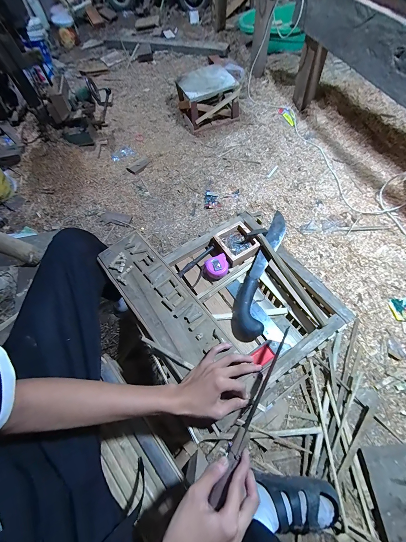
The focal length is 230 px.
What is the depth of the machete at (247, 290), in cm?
58.3
